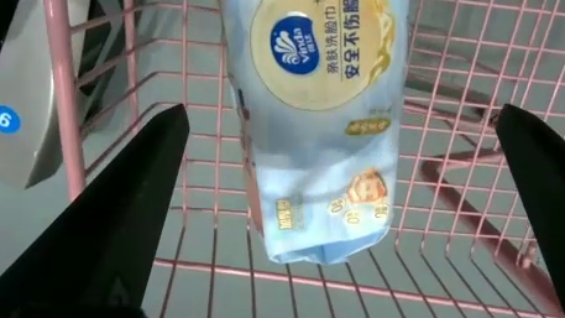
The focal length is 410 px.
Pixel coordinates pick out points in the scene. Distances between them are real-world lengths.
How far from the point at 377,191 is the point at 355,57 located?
0.218 feet

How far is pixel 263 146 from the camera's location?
0.581ft

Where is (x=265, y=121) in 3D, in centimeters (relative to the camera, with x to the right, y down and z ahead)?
(-0.7, -1.6, 17.2)

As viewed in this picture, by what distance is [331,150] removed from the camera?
7.02 inches

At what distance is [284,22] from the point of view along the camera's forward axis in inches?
5.94

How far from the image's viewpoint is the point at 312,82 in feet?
0.53

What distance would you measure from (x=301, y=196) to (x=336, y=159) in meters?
0.02

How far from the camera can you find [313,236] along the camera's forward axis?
0.650 ft

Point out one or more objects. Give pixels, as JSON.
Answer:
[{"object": "pink wire cart", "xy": [508, 22]}]

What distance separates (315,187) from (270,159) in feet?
0.08

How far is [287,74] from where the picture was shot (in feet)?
0.53

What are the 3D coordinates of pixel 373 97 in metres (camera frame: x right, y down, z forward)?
(0.039, -0.026, 0.170)

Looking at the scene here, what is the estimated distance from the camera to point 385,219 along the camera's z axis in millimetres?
200

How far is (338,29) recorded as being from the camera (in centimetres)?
15.5

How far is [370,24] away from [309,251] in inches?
4.41
